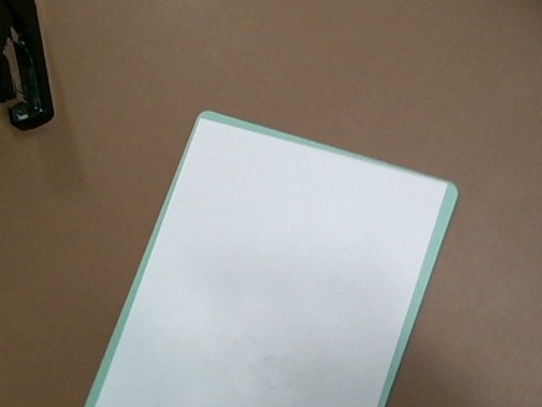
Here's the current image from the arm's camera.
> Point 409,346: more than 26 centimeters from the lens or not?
Yes
